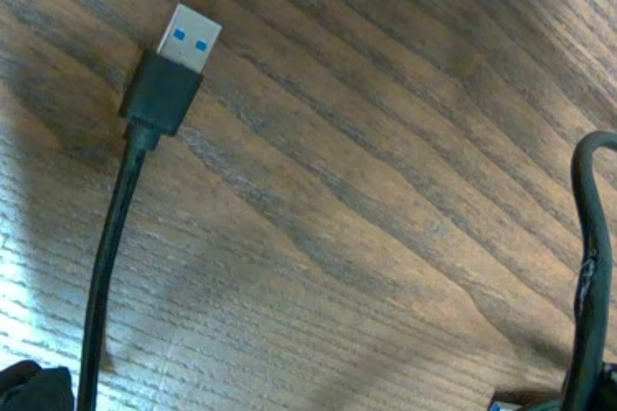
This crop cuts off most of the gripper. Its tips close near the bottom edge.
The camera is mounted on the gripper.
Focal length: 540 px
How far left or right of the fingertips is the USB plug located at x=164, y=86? Left 3.7 cm.
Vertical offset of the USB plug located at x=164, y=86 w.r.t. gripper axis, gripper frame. Up 4.1 cm.
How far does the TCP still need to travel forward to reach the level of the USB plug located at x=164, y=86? Approximately 5.7 cm.
